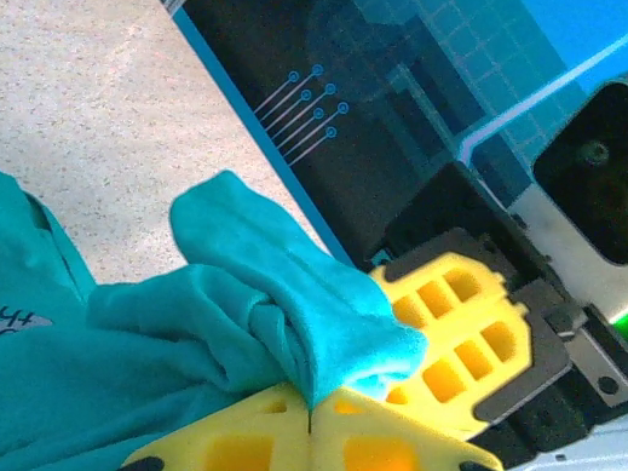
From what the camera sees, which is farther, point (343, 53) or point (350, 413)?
point (343, 53)

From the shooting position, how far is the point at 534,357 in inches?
5.27

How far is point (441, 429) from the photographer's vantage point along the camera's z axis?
118 millimetres

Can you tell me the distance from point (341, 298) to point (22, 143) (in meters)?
0.429

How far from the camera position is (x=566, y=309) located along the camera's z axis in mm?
145

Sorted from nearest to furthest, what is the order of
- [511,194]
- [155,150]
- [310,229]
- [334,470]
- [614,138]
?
[334,470]
[614,138]
[155,150]
[511,194]
[310,229]

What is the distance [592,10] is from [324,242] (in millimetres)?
471

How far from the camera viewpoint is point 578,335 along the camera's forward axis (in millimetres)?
156

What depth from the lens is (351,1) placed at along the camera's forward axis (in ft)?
2.284

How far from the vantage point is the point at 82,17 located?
1.896 feet

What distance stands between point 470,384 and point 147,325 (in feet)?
0.275

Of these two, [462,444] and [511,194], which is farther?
[511,194]

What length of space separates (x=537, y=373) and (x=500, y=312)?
1.9cm

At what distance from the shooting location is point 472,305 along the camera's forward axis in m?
0.137

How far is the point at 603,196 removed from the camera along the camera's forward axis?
136 mm

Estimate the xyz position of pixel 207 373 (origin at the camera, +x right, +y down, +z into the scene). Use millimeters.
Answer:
(-22, 28, 95)

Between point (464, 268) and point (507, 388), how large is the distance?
3.6 centimetres

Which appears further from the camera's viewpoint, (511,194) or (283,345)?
(511,194)

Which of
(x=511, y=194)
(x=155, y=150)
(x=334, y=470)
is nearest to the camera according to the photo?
(x=334, y=470)

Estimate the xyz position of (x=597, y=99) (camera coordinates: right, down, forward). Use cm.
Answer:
(7.7, -3.7, 12.8)

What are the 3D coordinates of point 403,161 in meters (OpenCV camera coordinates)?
(0.137, -0.113, 0.724)

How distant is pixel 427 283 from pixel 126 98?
20.80 inches

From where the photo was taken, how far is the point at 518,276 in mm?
155
